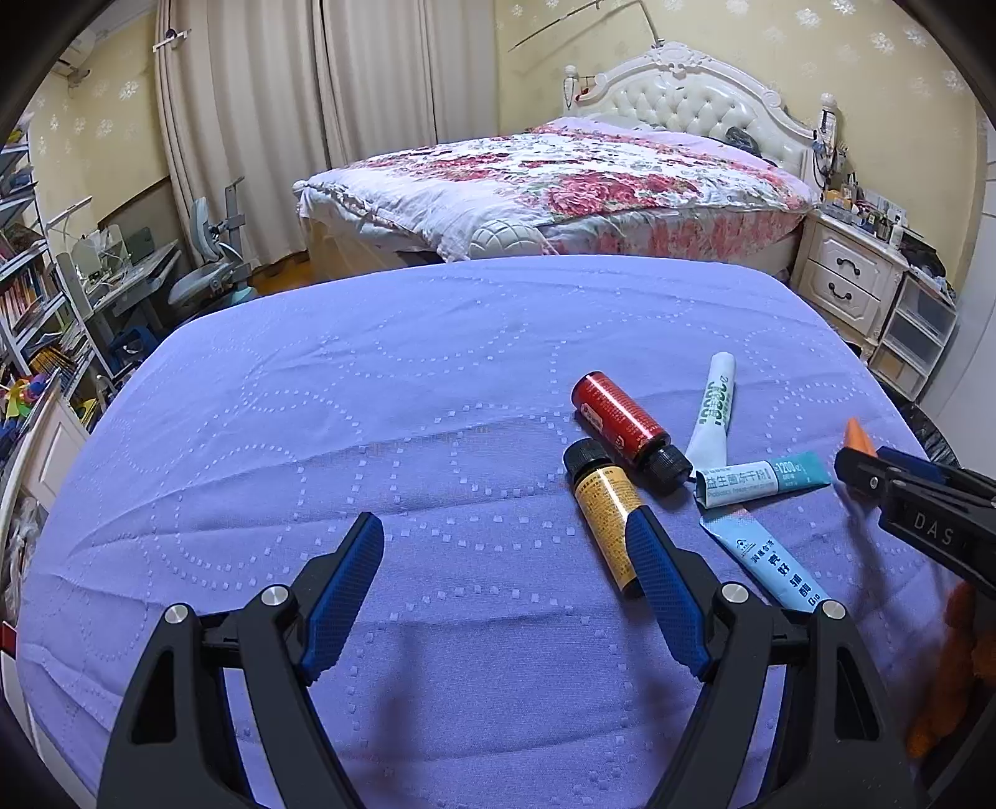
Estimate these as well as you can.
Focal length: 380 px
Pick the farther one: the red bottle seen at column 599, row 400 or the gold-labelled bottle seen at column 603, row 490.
red bottle
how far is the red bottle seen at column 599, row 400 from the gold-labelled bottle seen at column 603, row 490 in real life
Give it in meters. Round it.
0.05
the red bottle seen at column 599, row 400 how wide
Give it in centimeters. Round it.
2
